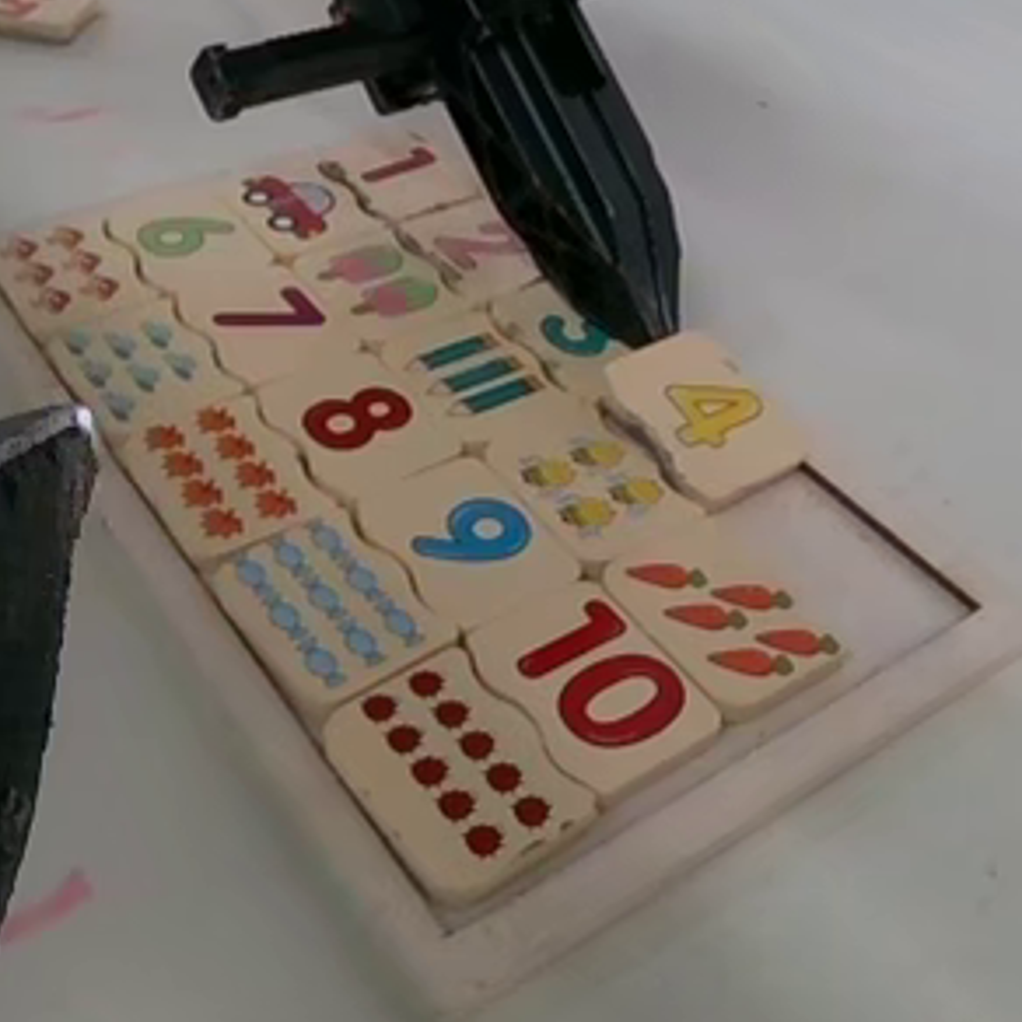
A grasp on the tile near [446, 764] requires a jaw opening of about 36 mm.
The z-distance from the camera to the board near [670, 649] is 225 mm.
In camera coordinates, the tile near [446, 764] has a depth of 206 mm.
